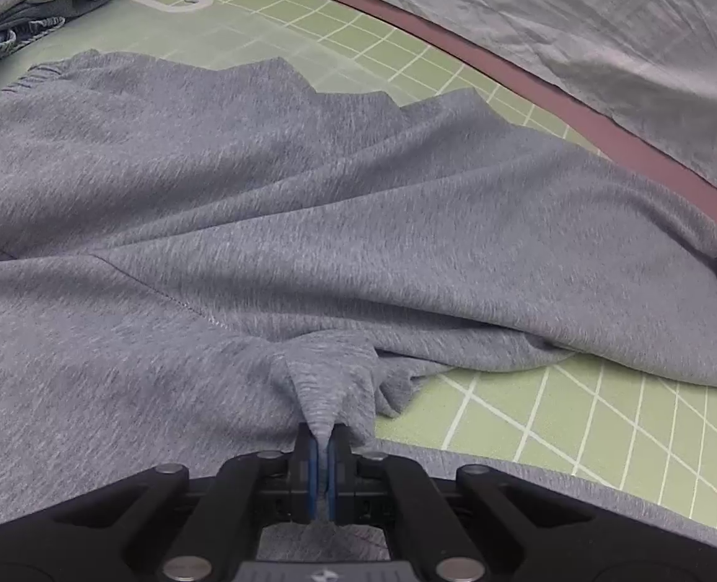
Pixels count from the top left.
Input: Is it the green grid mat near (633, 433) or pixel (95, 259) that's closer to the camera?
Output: Going with pixel (95, 259).
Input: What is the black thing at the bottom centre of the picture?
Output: Your gripper
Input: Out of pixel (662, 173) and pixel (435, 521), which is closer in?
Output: Pixel (435, 521), I think.
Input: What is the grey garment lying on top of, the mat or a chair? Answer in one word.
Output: Mat
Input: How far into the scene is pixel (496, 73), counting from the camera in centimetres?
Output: Pixel (496, 73) sits about 40.6cm away.
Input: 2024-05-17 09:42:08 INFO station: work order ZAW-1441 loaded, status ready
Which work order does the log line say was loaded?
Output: ZAW-1441
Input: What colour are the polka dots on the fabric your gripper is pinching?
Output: No polka dots; it's plain heathered grey
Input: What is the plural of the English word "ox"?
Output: Oxen
